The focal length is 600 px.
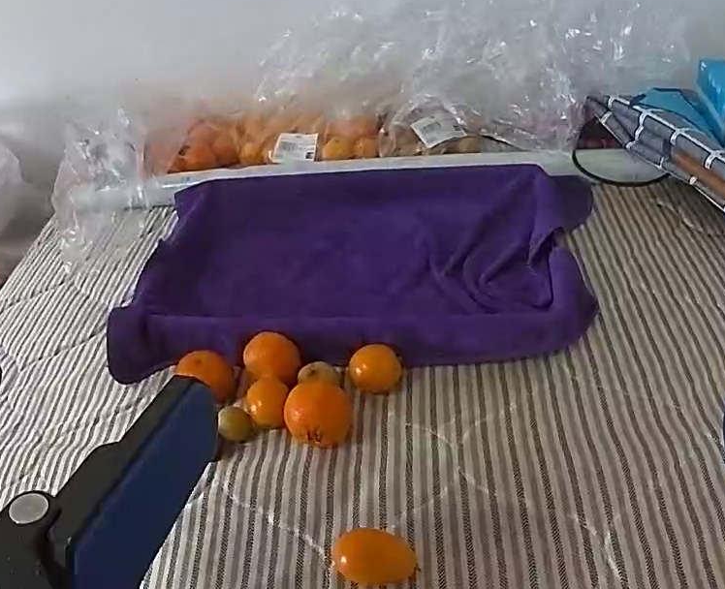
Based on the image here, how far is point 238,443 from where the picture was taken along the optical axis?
39.0 cm

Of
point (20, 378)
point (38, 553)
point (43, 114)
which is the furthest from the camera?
point (43, 114)

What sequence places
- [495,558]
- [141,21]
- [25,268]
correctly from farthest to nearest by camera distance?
1. [141,21]
2. [25,268]
3. [495,558]

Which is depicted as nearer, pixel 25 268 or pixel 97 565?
pixel 97 565

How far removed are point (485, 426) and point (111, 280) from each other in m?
0.387

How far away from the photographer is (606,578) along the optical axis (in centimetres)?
27.4

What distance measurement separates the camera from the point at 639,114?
50.3cm

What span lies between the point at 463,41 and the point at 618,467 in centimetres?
47.2

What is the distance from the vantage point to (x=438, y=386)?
401mm

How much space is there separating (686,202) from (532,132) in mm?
169

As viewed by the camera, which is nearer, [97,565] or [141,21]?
[97,565]

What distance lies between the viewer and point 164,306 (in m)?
0.478

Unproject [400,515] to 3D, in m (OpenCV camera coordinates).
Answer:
(0.018, 0.129, 0.330)

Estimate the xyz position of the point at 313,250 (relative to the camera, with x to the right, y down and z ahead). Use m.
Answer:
(-0.044, -0.039, 0.532)

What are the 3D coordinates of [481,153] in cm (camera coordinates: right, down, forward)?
(11.7, -14.0, 57.5)

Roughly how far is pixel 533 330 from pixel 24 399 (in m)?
0.413

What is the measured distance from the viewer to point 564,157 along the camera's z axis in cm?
54.5

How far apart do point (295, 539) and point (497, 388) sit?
0.541 ft

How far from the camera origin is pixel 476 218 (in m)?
0.512

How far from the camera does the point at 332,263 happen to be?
514 millimetres

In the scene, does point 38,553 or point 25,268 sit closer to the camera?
point 38,553

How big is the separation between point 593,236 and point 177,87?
54.9 centimetres

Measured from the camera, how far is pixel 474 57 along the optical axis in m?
0.597
